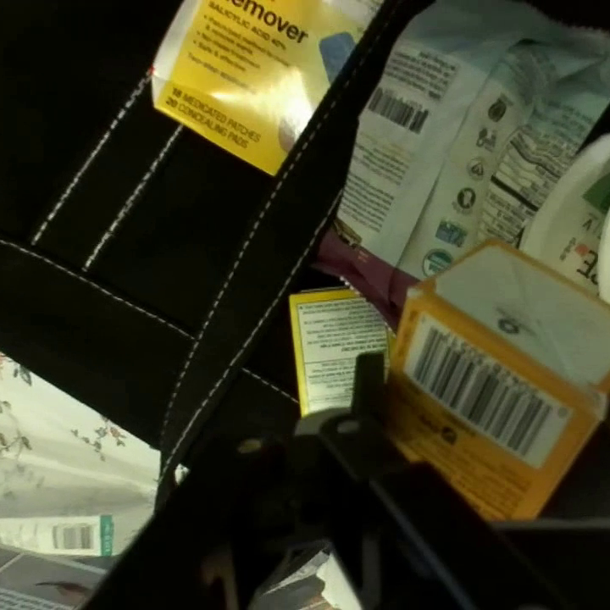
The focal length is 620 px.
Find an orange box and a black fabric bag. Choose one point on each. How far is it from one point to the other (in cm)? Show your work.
Orange box: pixel (516, 350), depth ≈ 14.4 cm
Black fabric bag: pixel (64, 174), depth ≈ 28.7 cm
Difference across the image ≈ 19.3 cm
Depth difference = 28.7 - 14.4 = 14.3 cm
Distance = √(difference across the image² + depth difference²) = √(19.3² + 14.3²) = 24.0 cm
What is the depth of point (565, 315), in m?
0.152
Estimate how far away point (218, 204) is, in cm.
29.9
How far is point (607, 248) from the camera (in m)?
0.241
